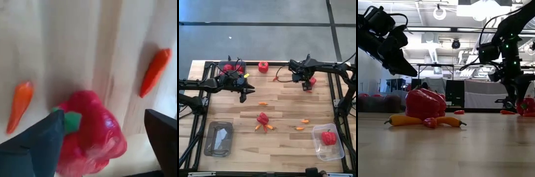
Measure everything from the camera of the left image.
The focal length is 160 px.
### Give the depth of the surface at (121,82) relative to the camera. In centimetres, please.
16.1 cm

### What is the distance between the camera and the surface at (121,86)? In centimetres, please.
16.4 cm

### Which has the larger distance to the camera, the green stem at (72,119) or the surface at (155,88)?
The surface at (155,88)

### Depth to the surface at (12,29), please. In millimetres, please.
116 mm

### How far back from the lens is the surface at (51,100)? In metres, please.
0.154 m

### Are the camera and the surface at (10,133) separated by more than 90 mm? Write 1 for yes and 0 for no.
1

